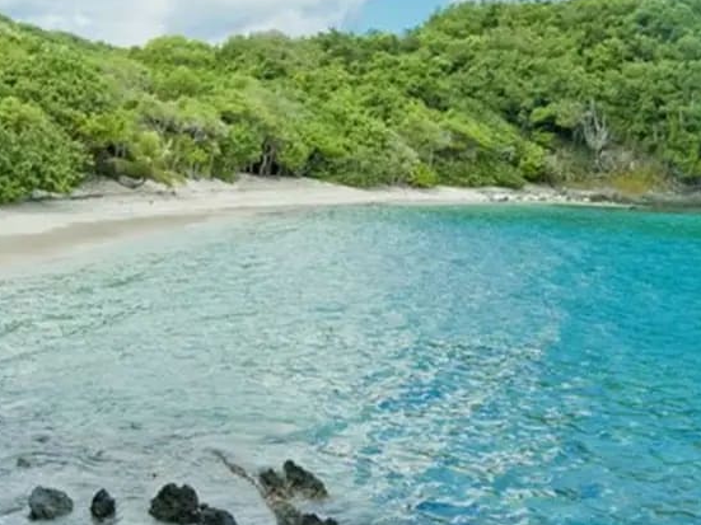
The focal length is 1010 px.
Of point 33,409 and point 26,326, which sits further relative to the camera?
point 26,326

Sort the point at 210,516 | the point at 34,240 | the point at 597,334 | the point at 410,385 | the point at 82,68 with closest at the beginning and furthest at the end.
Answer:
the point at 210,516 → the point at 410,385 → the point at 597,334 → the point at 34,240 → the point at 82,68

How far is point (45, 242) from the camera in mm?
34561

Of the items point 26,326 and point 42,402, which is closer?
point 42,402

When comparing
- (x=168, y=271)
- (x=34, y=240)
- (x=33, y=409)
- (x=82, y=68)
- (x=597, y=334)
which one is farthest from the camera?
(x=82, y=68)

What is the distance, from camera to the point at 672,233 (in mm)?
55132

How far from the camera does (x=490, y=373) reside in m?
18.6

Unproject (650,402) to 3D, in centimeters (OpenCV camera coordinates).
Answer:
(481, 224, 1709)

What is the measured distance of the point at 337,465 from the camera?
1269 centimetres

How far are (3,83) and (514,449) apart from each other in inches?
1618

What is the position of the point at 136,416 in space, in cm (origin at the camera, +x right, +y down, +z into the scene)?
(-297, 214, 1395)

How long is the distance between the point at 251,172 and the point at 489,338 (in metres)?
52.3

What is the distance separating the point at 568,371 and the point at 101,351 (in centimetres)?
854

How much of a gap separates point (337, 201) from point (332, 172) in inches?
356

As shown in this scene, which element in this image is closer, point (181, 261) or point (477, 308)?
point (477, 308)

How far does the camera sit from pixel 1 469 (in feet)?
37.2

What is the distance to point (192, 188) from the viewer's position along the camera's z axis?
60409mm

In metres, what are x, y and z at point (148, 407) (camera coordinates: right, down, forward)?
(-2.91, 2.09, 14.44)

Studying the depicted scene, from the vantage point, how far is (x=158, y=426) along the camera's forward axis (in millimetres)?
13568

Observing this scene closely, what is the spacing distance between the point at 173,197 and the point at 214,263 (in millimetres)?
25767

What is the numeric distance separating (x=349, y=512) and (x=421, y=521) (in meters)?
0.77

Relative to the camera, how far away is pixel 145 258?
31780 millimetres

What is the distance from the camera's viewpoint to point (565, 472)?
43.0ft
